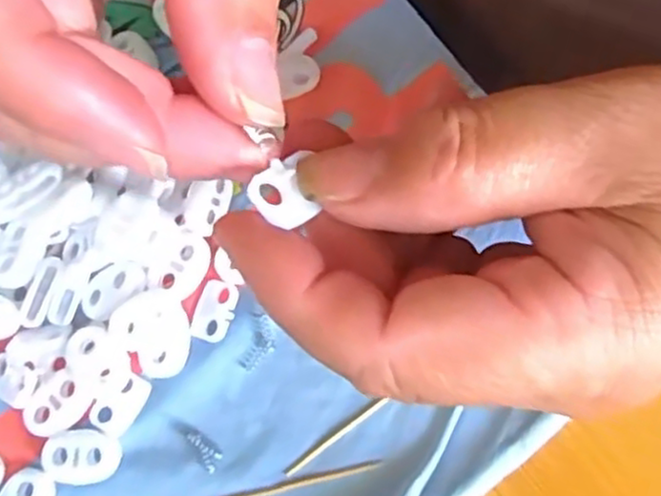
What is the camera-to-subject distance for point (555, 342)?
0.110m

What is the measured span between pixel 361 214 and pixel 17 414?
150mm

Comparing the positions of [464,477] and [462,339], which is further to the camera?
[464,477]

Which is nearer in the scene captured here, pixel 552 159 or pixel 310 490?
pixel 552 159

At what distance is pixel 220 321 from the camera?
0.220 metres

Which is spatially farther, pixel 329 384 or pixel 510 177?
pixel 329 384

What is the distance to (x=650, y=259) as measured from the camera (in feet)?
0.366

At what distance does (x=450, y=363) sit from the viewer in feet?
0.370

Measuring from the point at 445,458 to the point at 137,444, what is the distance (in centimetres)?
9.1

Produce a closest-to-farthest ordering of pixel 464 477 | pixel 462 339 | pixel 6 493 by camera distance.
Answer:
pixel 462 339
pixel 464 477
pixel 6 493

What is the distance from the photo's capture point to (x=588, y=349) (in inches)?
4.34

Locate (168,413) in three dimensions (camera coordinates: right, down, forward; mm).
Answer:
(-47, 50, 218)

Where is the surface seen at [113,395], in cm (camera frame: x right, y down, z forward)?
(-6.3, 4.4, 22.0)

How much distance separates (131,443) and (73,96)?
0.441 feet

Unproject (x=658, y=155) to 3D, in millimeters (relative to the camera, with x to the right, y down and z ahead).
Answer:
(57, -16, 117)

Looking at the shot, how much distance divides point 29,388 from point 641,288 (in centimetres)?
18.2

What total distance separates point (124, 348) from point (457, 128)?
0.136 meters

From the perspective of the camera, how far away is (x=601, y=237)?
116mm

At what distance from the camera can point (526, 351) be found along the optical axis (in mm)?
111

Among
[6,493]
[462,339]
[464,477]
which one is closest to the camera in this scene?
[462,339]

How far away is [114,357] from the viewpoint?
0.720 ft

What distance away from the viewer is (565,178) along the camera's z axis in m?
0.121

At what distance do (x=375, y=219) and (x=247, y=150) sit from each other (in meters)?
0.028
